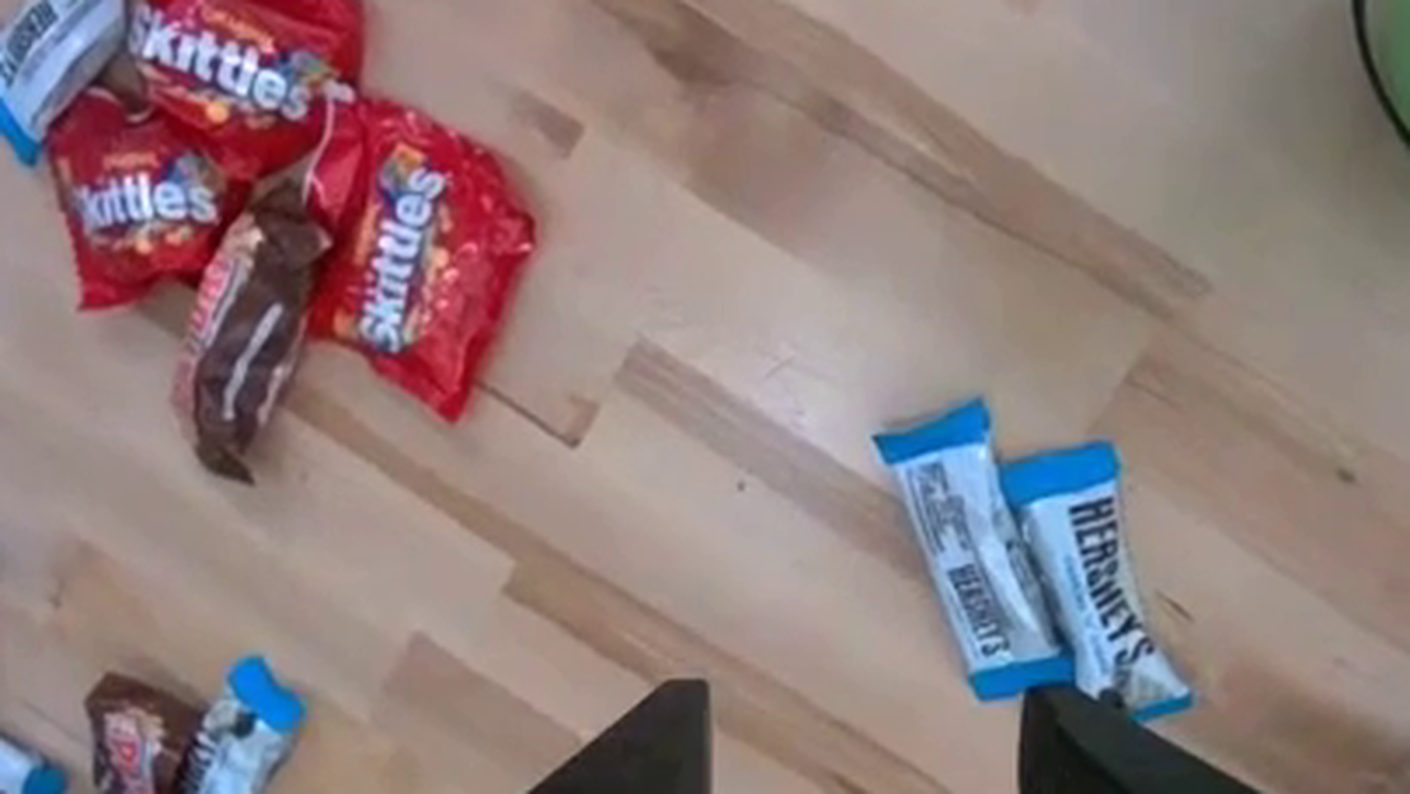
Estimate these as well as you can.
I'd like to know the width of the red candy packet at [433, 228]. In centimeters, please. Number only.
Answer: 6
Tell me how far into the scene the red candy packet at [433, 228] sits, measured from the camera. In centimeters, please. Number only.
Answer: 34
